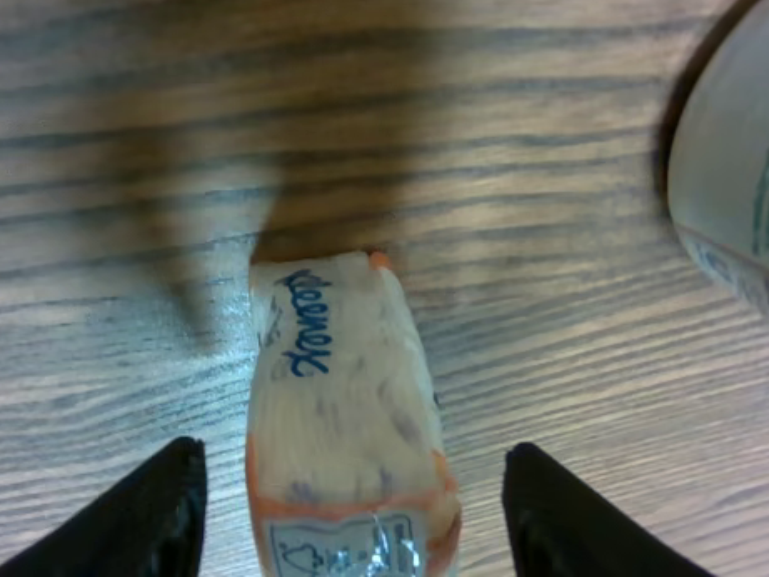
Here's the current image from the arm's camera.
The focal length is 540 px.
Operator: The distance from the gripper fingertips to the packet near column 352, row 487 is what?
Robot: 3.1 centimeters
